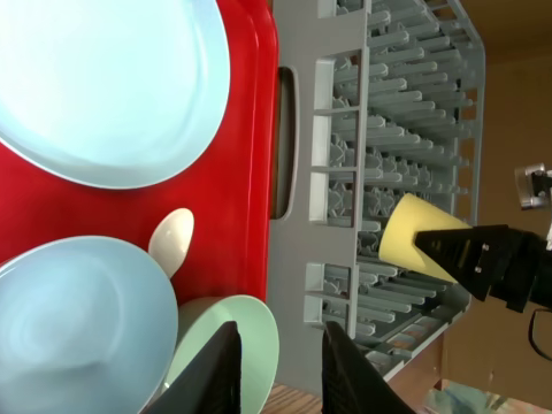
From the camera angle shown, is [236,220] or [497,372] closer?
[236,220]

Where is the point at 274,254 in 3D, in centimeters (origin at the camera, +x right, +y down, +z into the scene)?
(-0.1, 4.6, 36.4)

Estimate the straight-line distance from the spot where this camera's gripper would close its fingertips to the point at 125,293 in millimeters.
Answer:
188

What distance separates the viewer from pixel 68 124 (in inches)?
8.95

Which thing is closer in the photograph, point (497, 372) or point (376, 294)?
point (376, 294)

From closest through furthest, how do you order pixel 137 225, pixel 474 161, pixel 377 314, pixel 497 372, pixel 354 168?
pixel 137 225 → pixel 354 168 → pixel 377 314 → pixel 474 161 → pixel 497 372

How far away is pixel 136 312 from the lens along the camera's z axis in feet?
0.83

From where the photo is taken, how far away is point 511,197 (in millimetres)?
804

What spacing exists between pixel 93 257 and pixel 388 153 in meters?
0.46

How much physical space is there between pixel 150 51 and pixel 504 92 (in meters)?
0.83

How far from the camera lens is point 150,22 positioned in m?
0.27

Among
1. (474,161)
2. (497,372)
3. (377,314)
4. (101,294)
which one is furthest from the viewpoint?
(497,372)

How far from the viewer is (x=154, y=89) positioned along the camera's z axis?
270 mm

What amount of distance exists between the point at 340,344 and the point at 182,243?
0.740 feet

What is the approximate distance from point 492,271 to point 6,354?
347 millimetres

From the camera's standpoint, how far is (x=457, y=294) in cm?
67.2

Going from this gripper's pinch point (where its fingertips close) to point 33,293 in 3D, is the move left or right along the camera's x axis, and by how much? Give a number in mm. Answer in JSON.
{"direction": "left", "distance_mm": 142}

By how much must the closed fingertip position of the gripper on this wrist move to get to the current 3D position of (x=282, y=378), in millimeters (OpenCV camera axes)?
(5, 133, 266)

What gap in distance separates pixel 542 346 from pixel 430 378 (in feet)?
0.80

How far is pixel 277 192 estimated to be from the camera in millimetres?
366

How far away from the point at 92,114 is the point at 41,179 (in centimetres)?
5.1

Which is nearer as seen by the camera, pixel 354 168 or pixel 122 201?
pixel 122 201

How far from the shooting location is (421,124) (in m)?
0.60

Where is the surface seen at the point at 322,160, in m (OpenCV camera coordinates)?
(0.043, -0.043, 0.343)

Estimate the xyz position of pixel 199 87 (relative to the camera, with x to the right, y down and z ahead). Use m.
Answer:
(-0.060, -0.094, 0.295)

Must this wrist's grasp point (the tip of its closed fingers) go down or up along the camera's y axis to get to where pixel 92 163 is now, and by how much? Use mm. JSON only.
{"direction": "up", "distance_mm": 61}

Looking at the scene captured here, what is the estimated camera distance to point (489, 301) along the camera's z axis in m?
0.83
